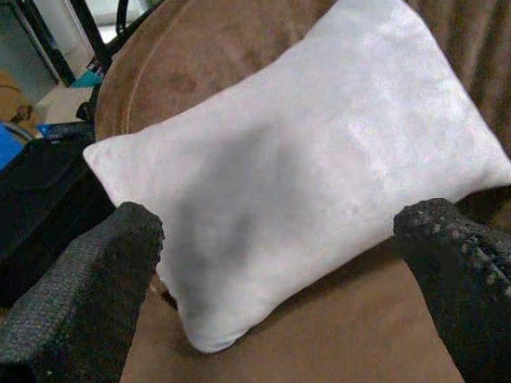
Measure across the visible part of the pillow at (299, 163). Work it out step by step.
Actual size ≈ 21.9 cm
Edge pixels: (249, 77), (353, 256)
Size in the image = √((353 - 249)² + (256 - 77)²) = 207 px
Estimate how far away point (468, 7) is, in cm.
40.8
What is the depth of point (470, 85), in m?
0.42
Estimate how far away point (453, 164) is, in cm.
36.8
